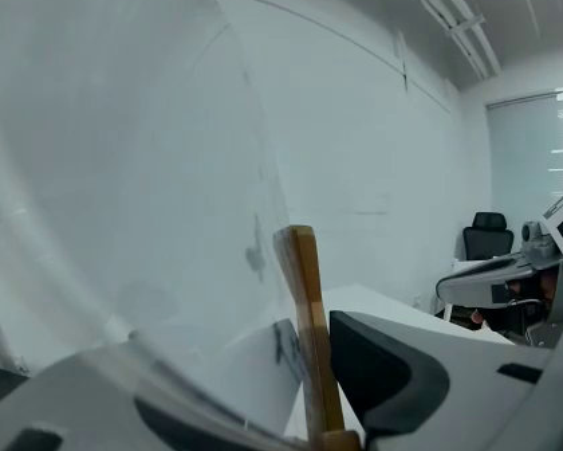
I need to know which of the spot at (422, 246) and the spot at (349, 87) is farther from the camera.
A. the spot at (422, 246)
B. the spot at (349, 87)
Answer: A
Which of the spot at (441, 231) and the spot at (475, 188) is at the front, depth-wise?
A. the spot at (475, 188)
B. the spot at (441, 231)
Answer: B
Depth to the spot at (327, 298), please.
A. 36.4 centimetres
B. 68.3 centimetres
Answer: B
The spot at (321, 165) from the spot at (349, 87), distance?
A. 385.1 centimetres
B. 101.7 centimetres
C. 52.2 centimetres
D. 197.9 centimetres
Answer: C
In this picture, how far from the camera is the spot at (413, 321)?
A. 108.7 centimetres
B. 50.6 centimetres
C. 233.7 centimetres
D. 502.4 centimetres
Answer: B
